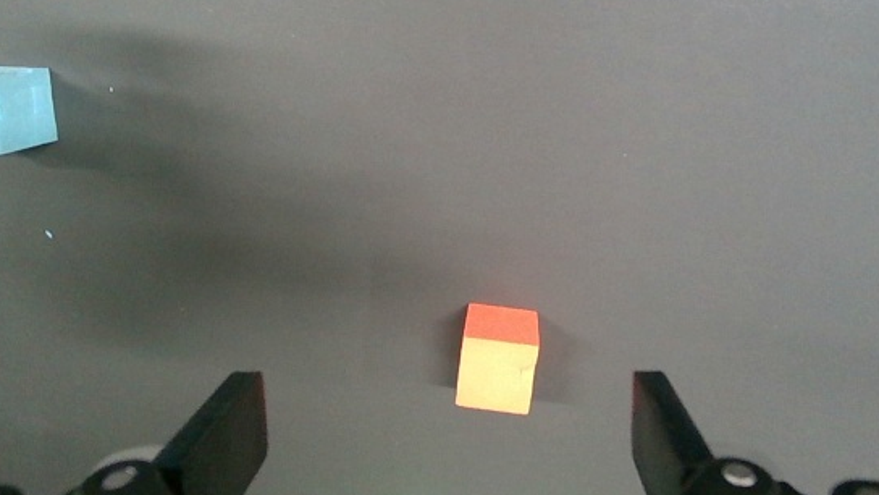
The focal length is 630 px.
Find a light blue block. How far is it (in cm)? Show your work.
Position in the image: (5, 104)
Endpoints: (7, 67), (7, 152)
Size in pixels = 152 - 67 = 85 px
Actual size ≈ 6.7 cm
Distance = focal length × actual size / size in pixels = 630 × 6.7 / 85 = 49.7 cm
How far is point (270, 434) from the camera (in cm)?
58.6
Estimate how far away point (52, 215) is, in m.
0.549
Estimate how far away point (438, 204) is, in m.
0.525
